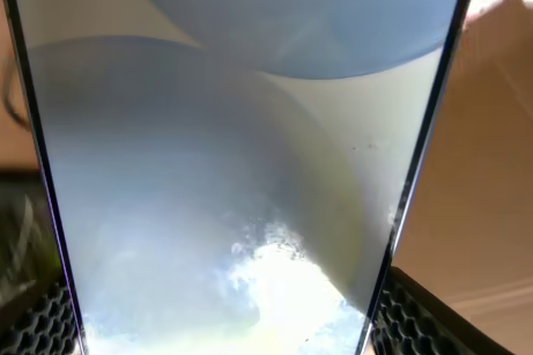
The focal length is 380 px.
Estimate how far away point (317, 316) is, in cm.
9.1
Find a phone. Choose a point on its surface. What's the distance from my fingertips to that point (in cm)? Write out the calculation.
Where the fingertips would meet: at (209, 288), depth ≈ 9.5 cm
Phone: at (232, 67), depth ≈ 6.4 cm
Forward = object depth - fingertip depth = 6.4 - 9.5 = -3.1 cm
Right of the fingertips ≈ 0.4 cm
Down from the fingertips ≈ -4.9 cm
Distance = sqrt(forward^2 + right^2 + down^2) = sqrt((-3.1)^2 + 0.4^2 + (-4.9)^2) = 5.8 cm
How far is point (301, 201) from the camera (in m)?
0.076
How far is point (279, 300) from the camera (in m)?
0.088
